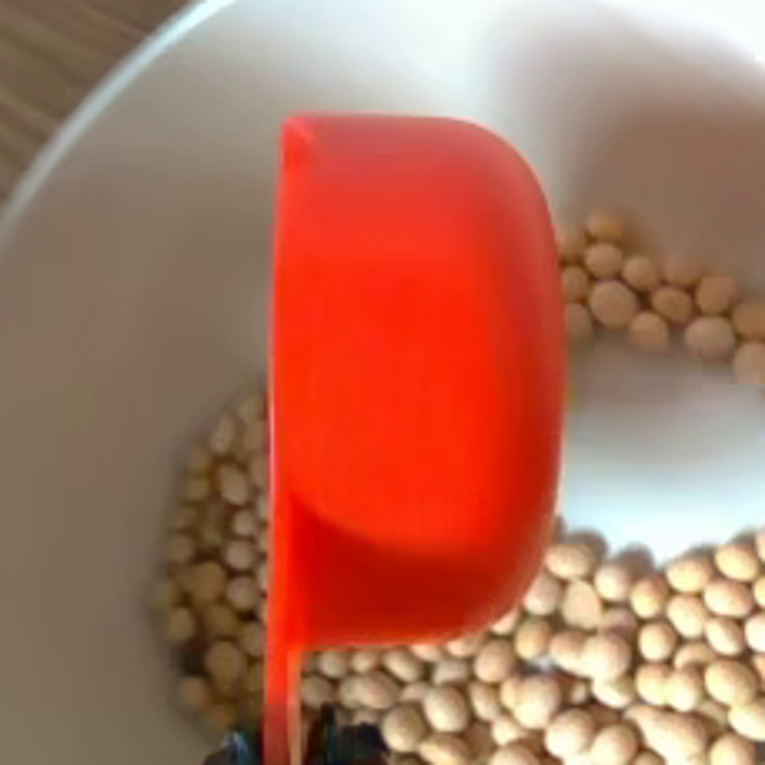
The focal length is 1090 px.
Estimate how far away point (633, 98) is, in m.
0.152
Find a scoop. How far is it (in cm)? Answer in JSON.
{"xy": [419, 298], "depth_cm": 9.6}
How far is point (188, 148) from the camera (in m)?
0.171
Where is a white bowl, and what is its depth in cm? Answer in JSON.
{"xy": [759, 68], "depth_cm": 13.1}
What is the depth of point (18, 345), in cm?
17.6
